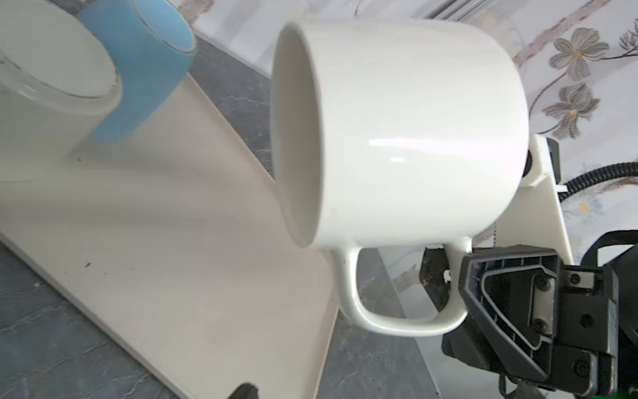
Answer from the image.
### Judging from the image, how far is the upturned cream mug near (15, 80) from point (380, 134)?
20.4 cm.

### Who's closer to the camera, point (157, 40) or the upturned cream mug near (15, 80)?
The upturned cream mug near (15, 80).

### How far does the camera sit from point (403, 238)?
14.3 cm.

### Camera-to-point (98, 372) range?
26.3 cm.

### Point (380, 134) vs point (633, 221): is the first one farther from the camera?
Nope.

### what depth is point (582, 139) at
59.5 cm.

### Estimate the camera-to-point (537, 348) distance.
16.2 cm.

